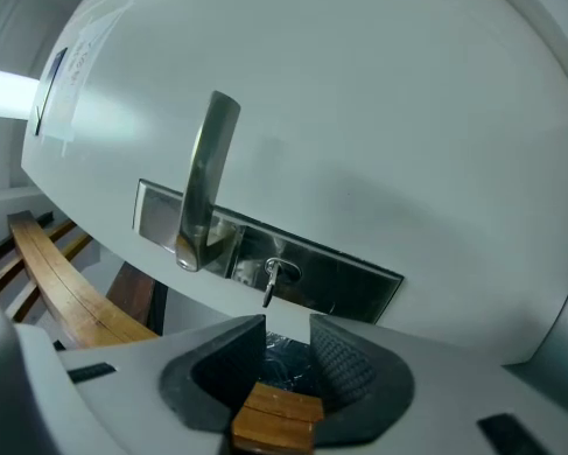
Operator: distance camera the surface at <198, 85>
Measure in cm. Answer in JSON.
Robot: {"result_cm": 14.8}
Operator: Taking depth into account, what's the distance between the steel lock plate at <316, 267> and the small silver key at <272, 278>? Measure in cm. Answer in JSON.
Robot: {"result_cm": 4.2}
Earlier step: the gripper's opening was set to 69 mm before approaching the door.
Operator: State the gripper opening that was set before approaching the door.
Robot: The gripper opening was set to 69 mm.
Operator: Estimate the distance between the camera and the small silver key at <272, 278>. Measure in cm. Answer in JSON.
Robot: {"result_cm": 15.8}
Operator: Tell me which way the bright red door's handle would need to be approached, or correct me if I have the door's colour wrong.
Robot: The door isn't red; it is a pale white or grey.
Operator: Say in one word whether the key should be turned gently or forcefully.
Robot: Gently
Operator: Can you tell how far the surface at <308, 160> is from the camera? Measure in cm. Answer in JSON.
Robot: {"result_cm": 15.0}
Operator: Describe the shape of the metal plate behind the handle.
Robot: Long, flat rectangle
